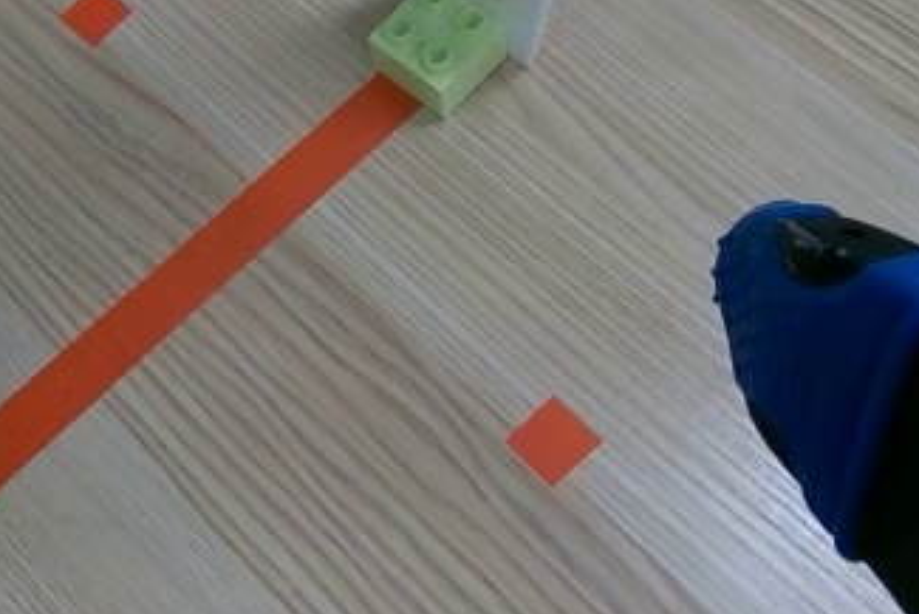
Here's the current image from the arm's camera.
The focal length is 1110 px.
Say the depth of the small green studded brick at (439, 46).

I'd say 35.0 cm.

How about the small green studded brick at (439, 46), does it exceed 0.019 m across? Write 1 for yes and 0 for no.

1

